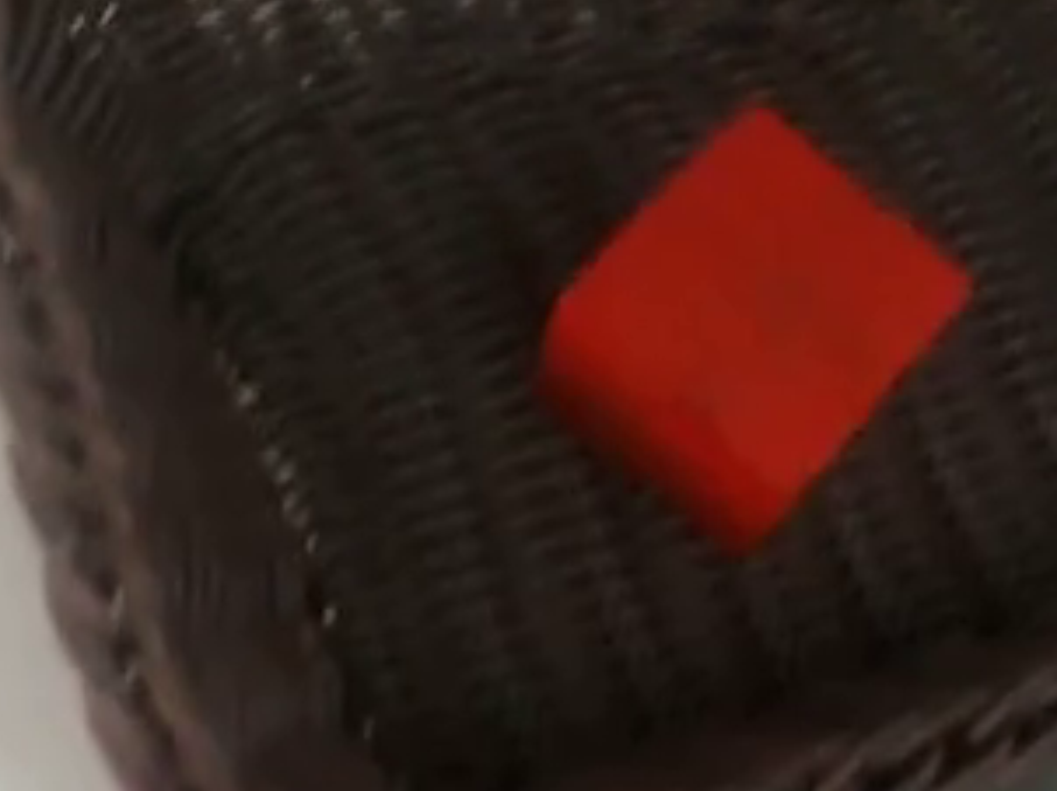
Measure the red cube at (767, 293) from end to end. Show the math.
Actual size ≈ 6.0 cm
Opposite edges: (626, 460), (859, 185)
Size in the image = √((859 - 626)² + (460 - 185)²) = 360 px
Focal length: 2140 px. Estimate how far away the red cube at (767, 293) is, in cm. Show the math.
Depth = focal length × actual size / size in the image = 2140 × 6.0 / 360 = 35.7 cm
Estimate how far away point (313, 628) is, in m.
0.361
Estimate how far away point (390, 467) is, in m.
0.377
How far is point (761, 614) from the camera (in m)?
0.378
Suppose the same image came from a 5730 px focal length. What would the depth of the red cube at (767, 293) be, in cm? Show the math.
Depth = focal length × actual size / size in the image = 5730 × 6.0 / 360 = 95.5 cm
